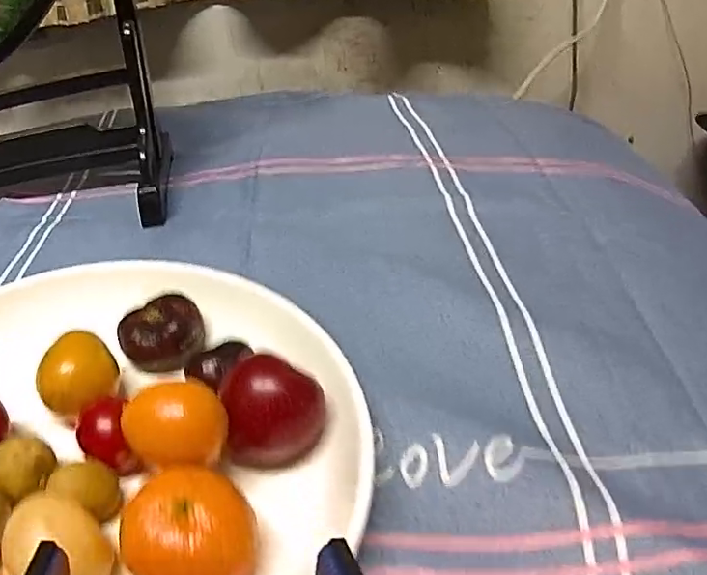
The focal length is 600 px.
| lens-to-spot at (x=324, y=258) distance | 0.358 meters |
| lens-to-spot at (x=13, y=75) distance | 0.984 meters |
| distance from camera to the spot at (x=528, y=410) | 0.257 meters |
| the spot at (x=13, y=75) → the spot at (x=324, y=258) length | 0.975 meters |
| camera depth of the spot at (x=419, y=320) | 0.307 meters |
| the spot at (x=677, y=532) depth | 0.198 meters |
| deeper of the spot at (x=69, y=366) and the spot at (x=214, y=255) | the spot at (x=214, y=255) |
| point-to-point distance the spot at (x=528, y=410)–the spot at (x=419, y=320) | 0.077 meters |
